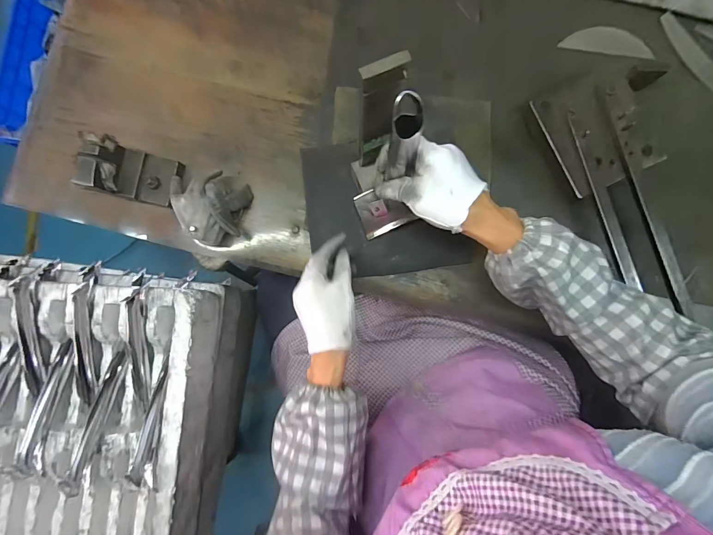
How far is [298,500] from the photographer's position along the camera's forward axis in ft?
1.134

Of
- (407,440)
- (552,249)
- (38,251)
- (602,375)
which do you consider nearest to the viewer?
(552,249)

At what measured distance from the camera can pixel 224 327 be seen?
0.591 metres

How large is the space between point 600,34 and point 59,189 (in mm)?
773

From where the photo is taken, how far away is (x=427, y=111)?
1.633 feet

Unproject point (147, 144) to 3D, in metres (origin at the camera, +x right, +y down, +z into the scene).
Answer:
(-0.288, -0.169, 0.500)

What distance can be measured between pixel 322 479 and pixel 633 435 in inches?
10.29

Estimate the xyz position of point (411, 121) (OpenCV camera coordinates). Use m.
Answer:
(0.046, -0.124, 0.308)

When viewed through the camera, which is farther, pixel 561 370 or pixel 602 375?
pixel 561 370

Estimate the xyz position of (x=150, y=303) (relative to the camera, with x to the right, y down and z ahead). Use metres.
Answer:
(-0.255, 0.045, 0.448)

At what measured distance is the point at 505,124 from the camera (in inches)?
19.32

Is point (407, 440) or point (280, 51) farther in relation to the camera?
point (280, 51)

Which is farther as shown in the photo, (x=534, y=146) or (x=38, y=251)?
(x=38, y=251)

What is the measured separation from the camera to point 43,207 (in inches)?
20.15

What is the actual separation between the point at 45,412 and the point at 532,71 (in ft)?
2.440

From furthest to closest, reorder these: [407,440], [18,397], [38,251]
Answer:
[38,251]
[18,397]
[407,440]

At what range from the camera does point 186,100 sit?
0.512 m

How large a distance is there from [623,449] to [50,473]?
0.592 metres

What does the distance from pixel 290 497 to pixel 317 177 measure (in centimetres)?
37.0

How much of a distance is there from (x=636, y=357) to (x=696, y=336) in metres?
0.052

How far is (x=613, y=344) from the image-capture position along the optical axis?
34.2 centimetres

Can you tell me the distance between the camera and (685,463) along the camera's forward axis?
21.3cm

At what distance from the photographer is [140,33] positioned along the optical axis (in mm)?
524
